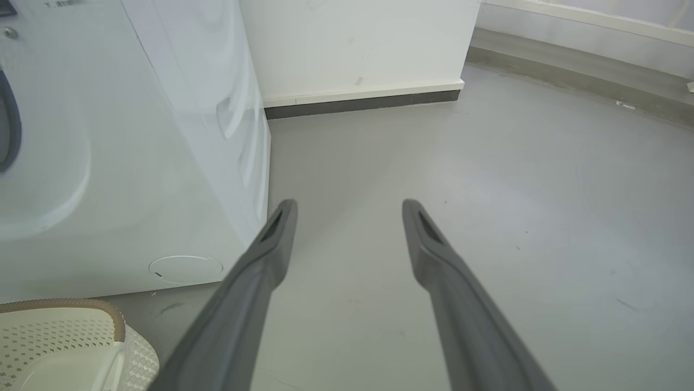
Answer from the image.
[request] Need depth of the spot at pixel x=422, y=124 from the camera.
[reply] 89.4 centimetres
[request] When you look at this picture and think about how far things are from the camera, which would you say is nearer, the spot at pixel x=512, y=38 or the spot at pixel x=523, y=78?
[reply] the spot at pixel x=523, y=78
[request] How far away does the spot at pixel x=225, y=221 sit from the point where this was shot?
[reply] 37.5 centimetres
[request] In this picture, how far from the camera is the spot at pixel x=188, y=301?
[reply] 50.6 centimetres
[request] Compare the depth of the spot at pixel x=427, y=65 and the spot at pixel x=627, y=213; which is closer to the camera?
[reply] the spot at pixel x=627, y=213
[request] Measure the spot at pixel x=422, y=124 to the spot at pixel x=523, y=78, straight line.
[reply] 59.7 centimetres
[request] Using depth, how far is the spot at pixel x=512, y=38 from the spot at pixel x=627, y=213?
[reply] 105.0 centimetres
